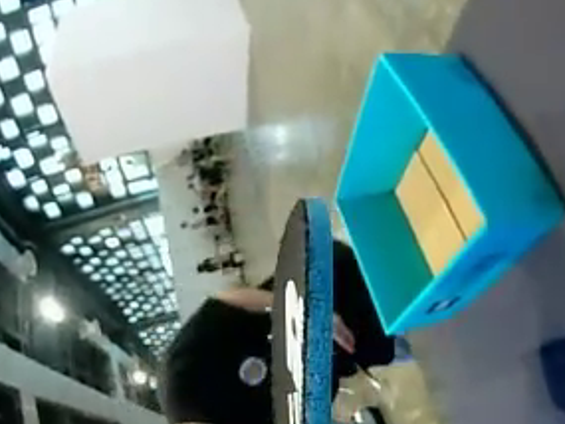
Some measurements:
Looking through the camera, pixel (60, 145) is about 6.21 m away.
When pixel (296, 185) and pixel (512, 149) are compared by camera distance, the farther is pixel (296, 185).
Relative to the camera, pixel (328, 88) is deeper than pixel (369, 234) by 2.44 m.
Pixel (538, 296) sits 0.49 m from the camera.
